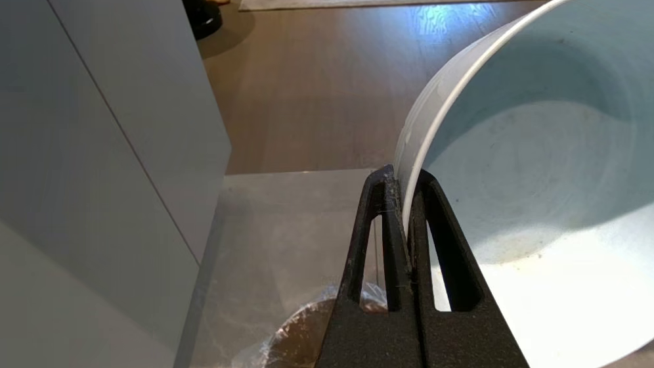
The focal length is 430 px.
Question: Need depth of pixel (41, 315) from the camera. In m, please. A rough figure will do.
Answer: 0.44 m.

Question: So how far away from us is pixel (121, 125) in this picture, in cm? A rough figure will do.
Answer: 59 cm.

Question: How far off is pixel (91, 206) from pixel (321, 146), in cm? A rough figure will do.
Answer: 73 cm.

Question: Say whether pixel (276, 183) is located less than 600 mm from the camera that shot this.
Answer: No.

